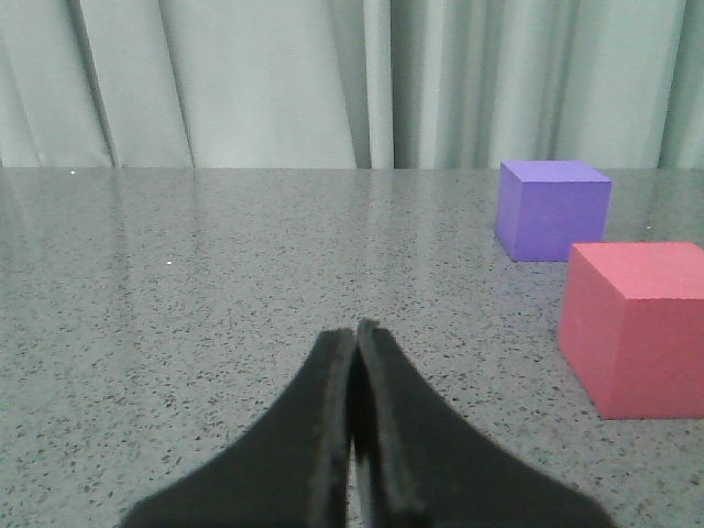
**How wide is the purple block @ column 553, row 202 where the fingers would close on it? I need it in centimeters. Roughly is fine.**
8 cm

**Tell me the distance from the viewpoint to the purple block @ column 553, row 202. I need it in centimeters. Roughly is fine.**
37 cm

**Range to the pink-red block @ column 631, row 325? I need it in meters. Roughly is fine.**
0.22 m

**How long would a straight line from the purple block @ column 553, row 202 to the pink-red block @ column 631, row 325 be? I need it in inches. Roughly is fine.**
7 in

